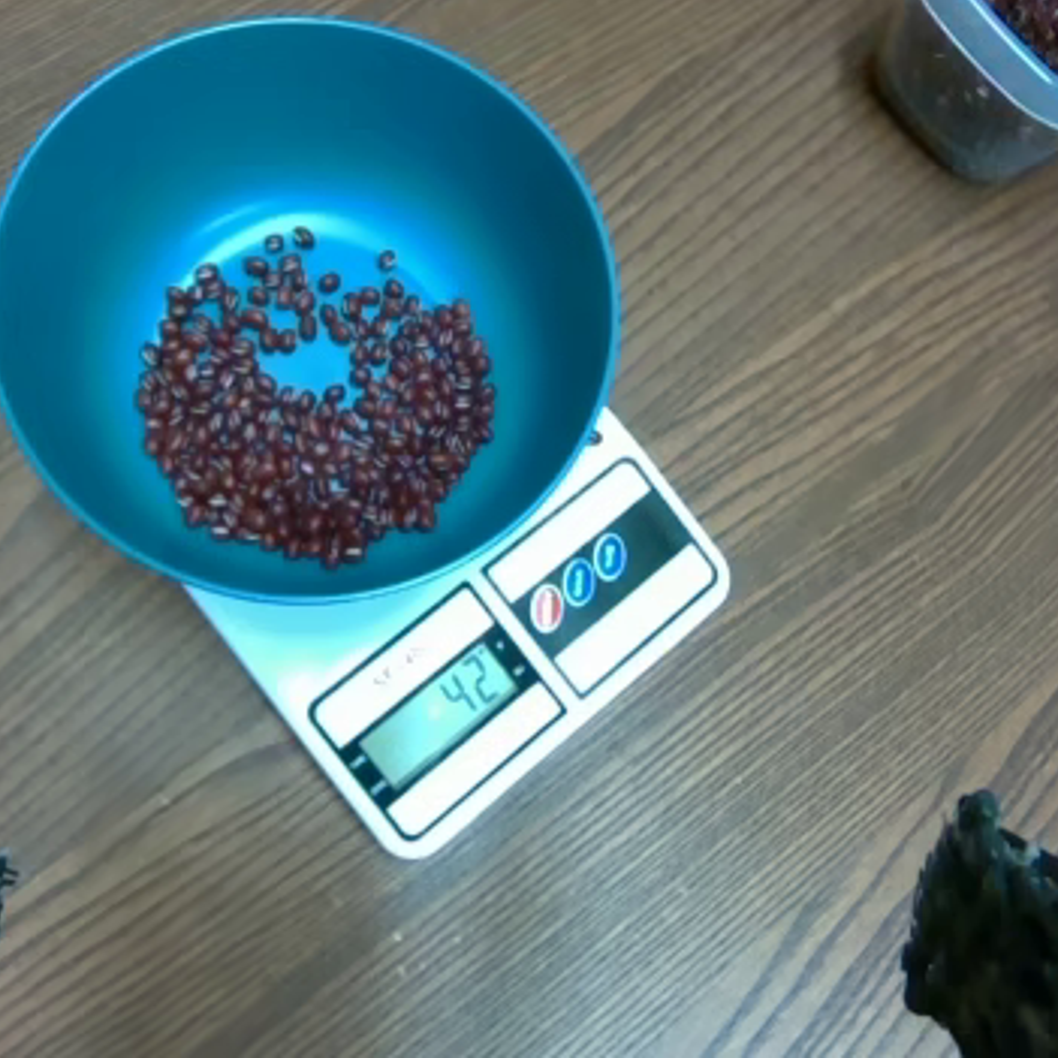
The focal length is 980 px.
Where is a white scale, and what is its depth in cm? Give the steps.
Pixel: (441, 679)
Endpoints: (295, 735), (652, 467)
Size in the image = √((652 − 295)² + (735 − 467)²) = 446 px
Actual size ≈ 15.1 cm
Distance = focal length × actual size ÷ size in the image = 980 × 15.1 ÷ 446 = 33.2 cm
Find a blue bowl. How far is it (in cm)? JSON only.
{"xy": [278, 125], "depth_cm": 30.5}
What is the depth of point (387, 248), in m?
0.333
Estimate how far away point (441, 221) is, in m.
0.325
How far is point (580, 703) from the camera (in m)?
0.330
